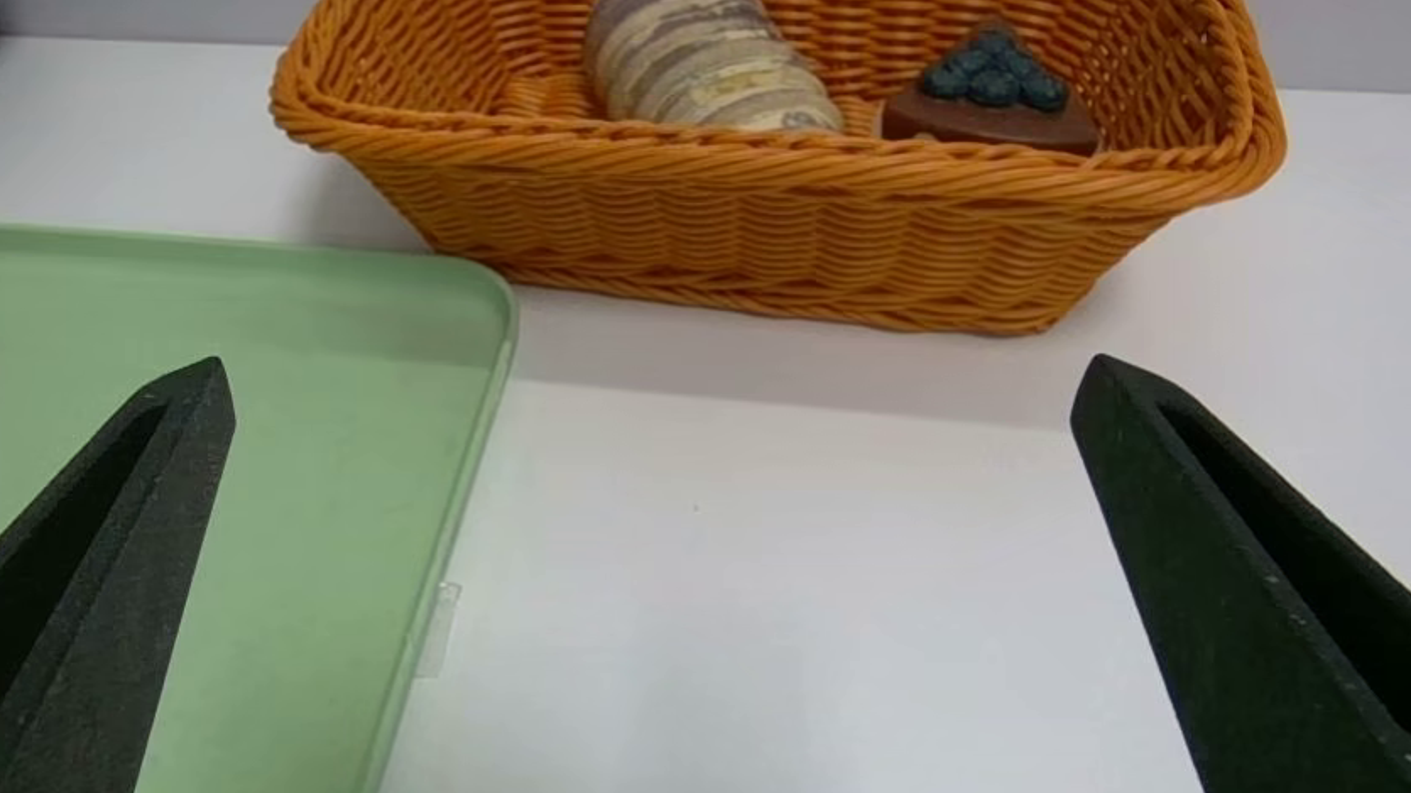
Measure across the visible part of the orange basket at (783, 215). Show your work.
True size: about 29.5 cm
Edges: (273, 83), (1281, 110)
Size in pixels = sqrt((1281 - 273)^2 + (110 - 83)^2) = 1008 px
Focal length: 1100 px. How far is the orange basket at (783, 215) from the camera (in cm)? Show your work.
Depth = focal length * true size / size in pixels = 1100 * 29.5 / 1008 = 32.2 cm
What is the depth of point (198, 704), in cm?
29.9
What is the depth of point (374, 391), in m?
0.374
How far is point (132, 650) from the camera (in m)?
0.088
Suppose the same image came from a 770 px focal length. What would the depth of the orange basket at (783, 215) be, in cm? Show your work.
Depth = focal length * true size / size in pixels = 770 * 29.5 / 1008 = 22.5 cm
